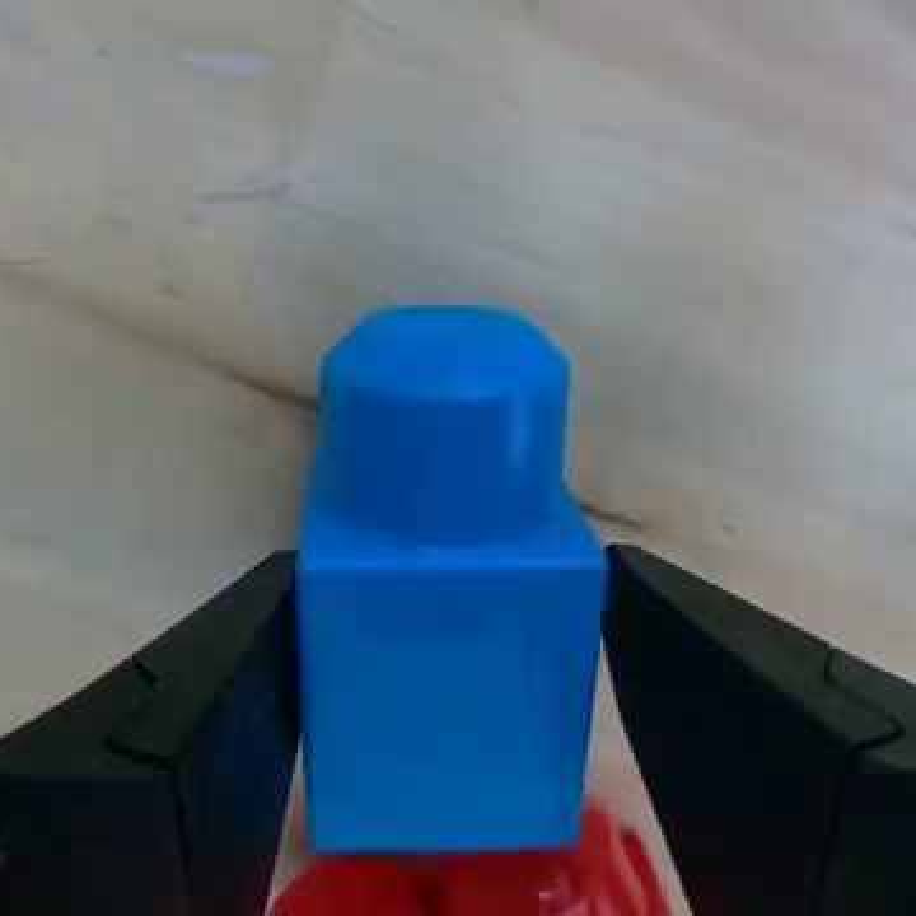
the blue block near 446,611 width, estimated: 32 millimetres.
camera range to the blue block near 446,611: 86 millimetres.
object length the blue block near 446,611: 63 millimetres.
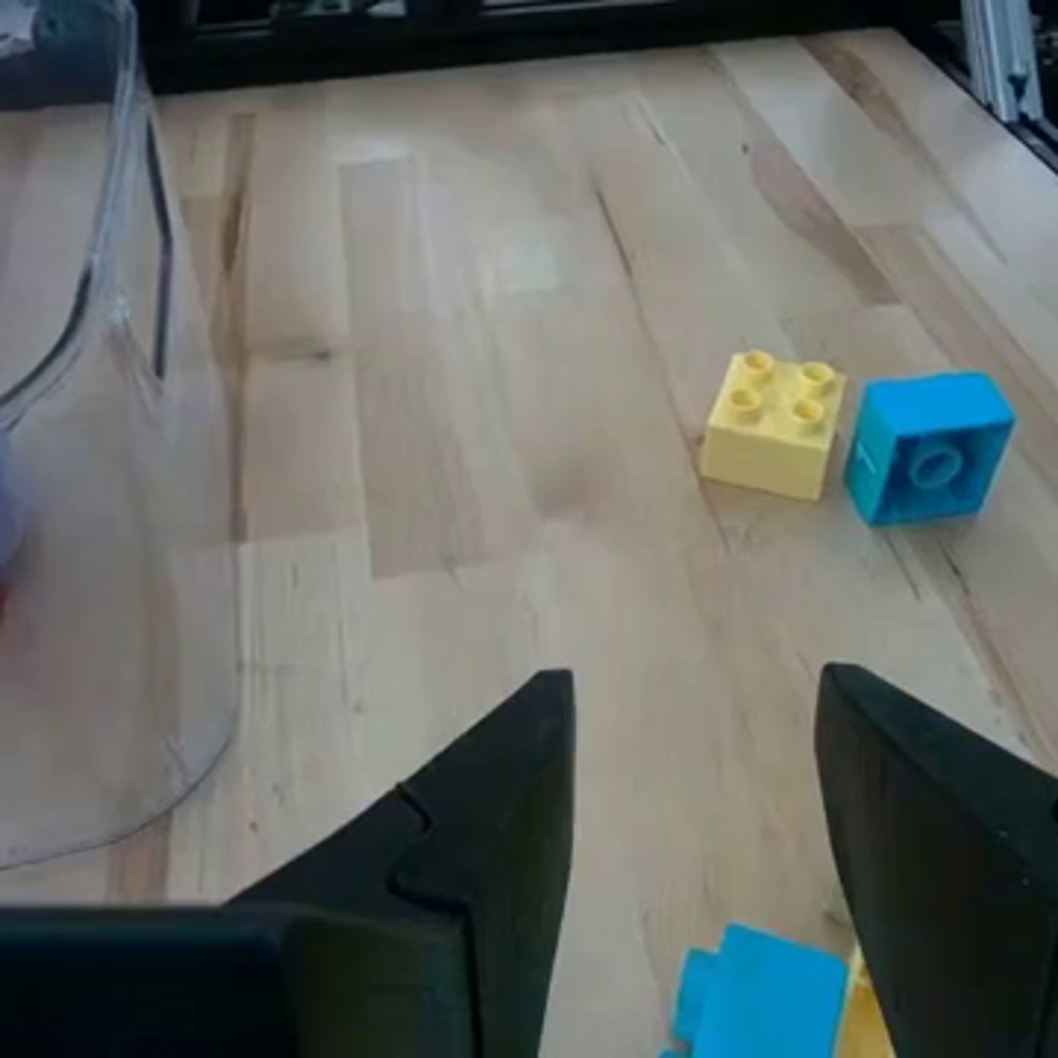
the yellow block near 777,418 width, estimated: 32 millimetres.
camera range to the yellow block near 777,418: 244 millimetres.
